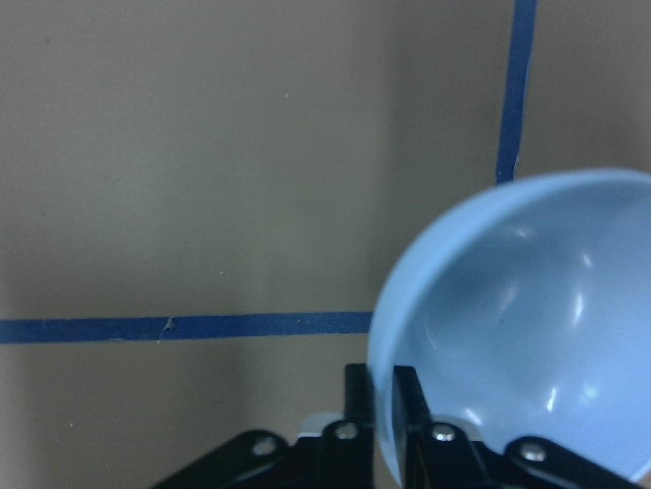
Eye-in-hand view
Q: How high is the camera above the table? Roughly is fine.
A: 198 millimeters.
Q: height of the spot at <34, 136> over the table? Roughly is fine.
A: 0 millimeters.
